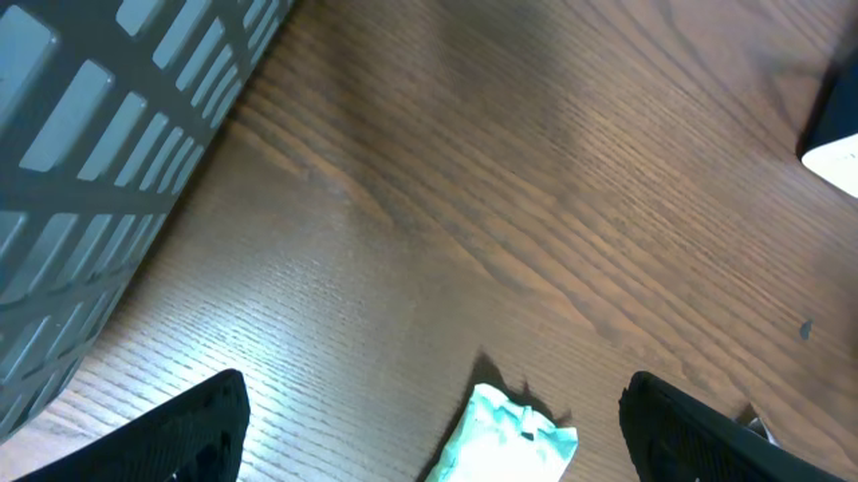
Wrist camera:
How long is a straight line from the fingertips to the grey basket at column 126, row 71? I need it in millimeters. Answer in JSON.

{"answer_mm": 107}

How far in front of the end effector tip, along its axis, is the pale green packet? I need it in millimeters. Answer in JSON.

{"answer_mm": 113}

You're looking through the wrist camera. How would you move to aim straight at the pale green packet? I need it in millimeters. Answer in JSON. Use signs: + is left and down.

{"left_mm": -47, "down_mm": 158}

